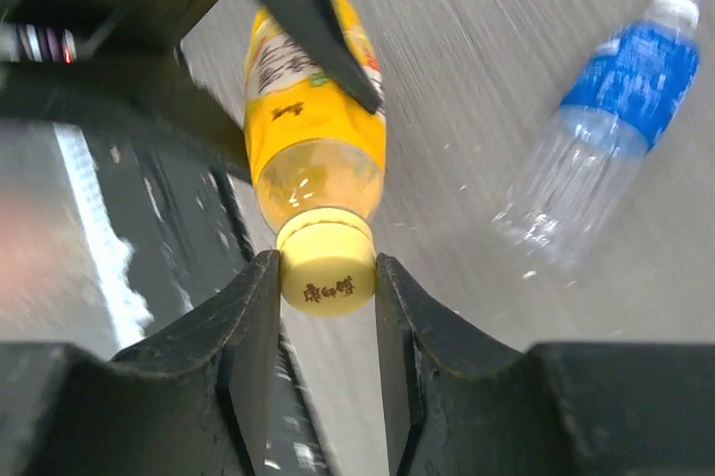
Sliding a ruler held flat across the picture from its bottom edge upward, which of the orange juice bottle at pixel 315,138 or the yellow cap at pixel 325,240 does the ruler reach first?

the yellow cap

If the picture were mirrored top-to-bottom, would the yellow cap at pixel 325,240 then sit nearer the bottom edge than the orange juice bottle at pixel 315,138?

no

